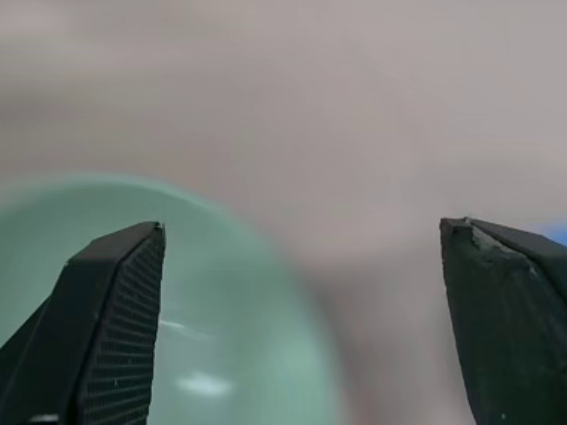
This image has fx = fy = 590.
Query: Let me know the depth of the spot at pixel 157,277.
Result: 9.7 cm
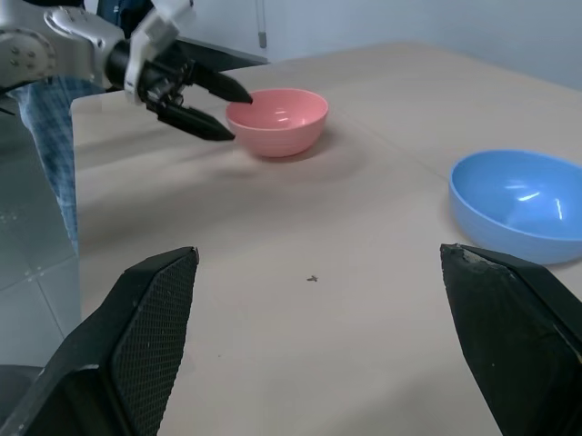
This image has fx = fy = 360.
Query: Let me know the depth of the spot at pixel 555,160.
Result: 32.2 cm
